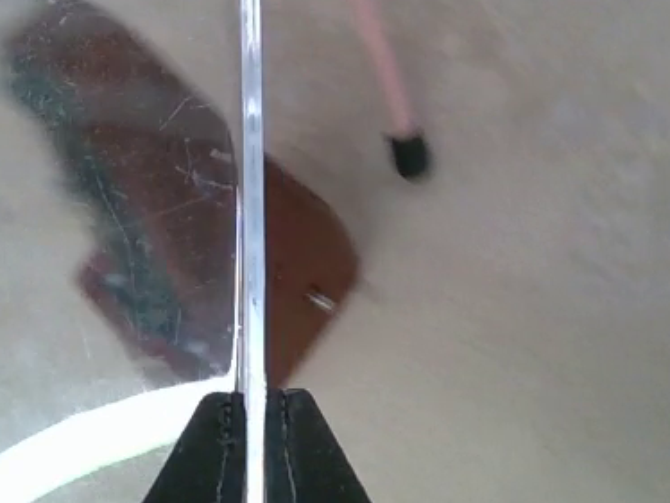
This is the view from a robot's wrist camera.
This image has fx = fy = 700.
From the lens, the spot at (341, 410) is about 33 cm away.
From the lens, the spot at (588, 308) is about 33 cm away.
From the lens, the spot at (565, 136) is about 37 cm away.
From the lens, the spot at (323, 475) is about 7 cm away.
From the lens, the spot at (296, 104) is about 40 cm away.
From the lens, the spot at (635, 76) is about 38 cm away.
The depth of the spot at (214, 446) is 8 cm.
